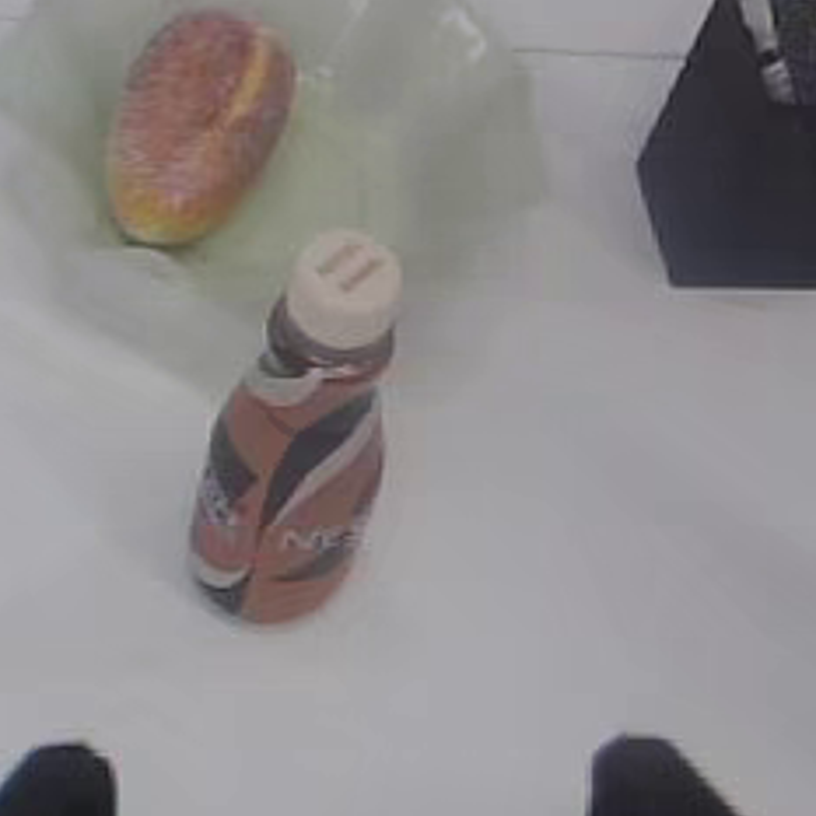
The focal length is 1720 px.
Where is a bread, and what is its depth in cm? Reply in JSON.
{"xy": [204, 103], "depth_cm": 65.7}
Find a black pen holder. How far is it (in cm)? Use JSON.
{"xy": [758, 187], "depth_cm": 67.3}
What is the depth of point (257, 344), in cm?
65.9
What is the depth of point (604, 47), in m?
0.799
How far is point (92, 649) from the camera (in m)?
0.583
